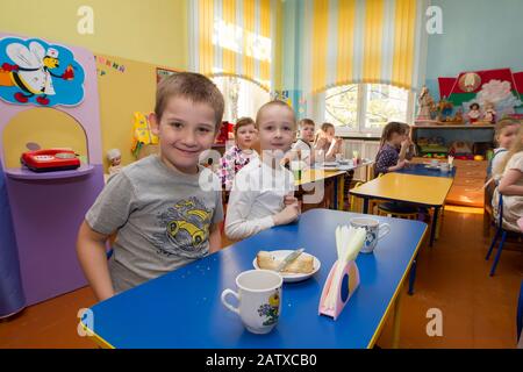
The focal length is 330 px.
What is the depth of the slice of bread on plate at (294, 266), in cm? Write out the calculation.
Endpoints: (255, 261), (314, 263)
True size ≈ 16.1 cm
Size in pixels = √((314 − 255)² + (263 − 261)²) = 59 px
Depth = focal length × true size / size in pixels = 330 × 16.1 / 59 = 90.1 cm
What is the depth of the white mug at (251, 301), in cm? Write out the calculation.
Endpoints: (254, 269), (254, 333)
True size ≈ 12.4 cm
Size in pixels = 333 − 269 = 64 px
Depth = focal length × true size / size in pixels = 330 × 12.4 / 64 = 63.9 cm
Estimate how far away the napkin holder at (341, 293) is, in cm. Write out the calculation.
Endpoints: (354, 260), (331, 318)
True size ≈ 14.2 cm
Size in pixels = √((354 − 331)² + (318 − 260)²) = 62 px
Depth = focal length × true size / size in pixels = 330 × 14.2 / 62 = 75.6 cm
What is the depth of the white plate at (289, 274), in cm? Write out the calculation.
Endpoints: (253, 266), (321, 266)
True size ≈ 18.6 cm
Size in pixels = 321 − 253 = 68 px
Depth = focal length × true size / size in pixels = 330 × 18.6 / 68 = 90.3 cm
